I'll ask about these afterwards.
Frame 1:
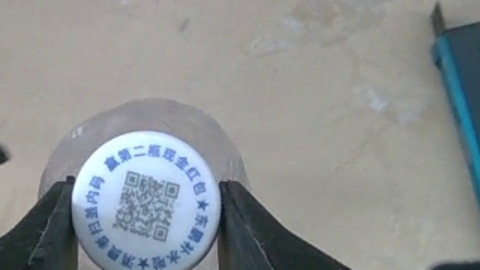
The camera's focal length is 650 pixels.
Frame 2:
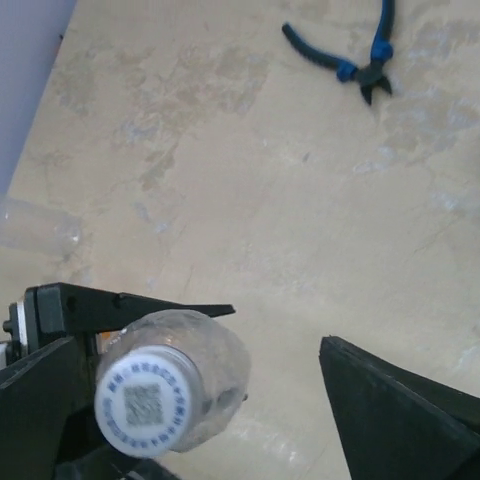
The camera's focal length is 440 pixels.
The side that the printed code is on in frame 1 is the left.
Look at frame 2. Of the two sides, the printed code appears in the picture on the left.
